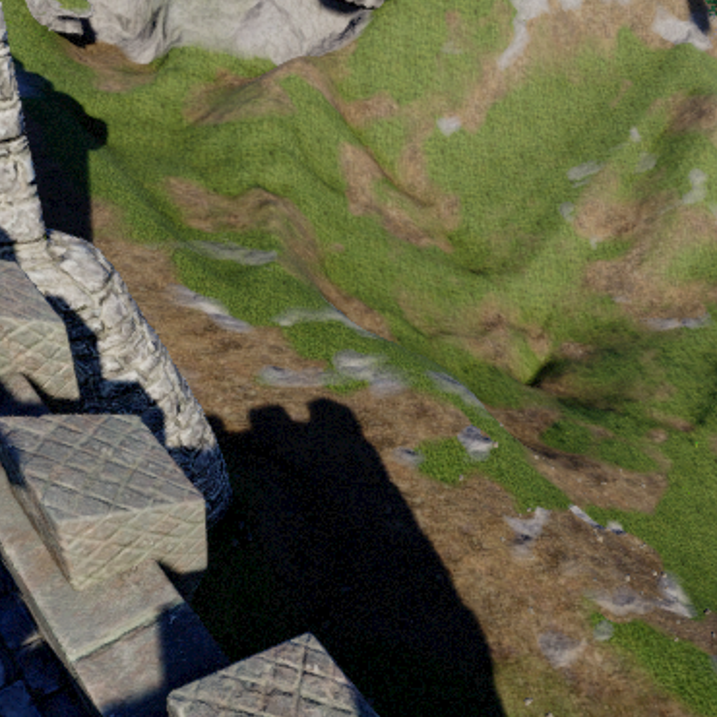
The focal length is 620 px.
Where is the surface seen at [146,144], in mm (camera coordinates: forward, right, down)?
(44608, -12971, -13099)

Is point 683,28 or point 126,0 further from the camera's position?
point 683,28

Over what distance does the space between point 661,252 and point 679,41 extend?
23.8 meters

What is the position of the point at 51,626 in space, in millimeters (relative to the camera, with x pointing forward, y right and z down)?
(5327, -2519, 2277)

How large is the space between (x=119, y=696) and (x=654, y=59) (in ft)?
218

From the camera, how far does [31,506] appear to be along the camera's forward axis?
5.62 m

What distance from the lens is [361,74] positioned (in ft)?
173

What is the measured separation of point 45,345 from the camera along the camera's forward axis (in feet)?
25.2

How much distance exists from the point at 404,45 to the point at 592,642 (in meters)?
48.8

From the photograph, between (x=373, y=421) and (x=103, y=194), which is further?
(x=103, y=194)

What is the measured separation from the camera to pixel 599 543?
2431 cm

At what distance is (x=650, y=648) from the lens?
19.4m

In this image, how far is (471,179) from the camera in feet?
168

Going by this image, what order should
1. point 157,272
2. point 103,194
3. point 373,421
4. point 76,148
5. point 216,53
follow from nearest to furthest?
point 373,421 → point 157,272 → point 103,194 → point 76,148 → point 216,53

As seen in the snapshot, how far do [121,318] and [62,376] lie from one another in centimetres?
642

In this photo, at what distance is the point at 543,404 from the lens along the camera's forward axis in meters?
36.4

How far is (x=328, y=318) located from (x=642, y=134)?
36869 mm

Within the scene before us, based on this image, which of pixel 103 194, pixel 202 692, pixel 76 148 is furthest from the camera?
pixel 76 148

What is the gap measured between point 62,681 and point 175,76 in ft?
163

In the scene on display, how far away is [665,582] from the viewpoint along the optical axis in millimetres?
23673

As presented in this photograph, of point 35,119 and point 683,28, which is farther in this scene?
point 683,28

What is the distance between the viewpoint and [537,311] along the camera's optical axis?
4526cm

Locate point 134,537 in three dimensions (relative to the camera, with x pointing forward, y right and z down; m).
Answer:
(5.65, -1.93, 1.63)
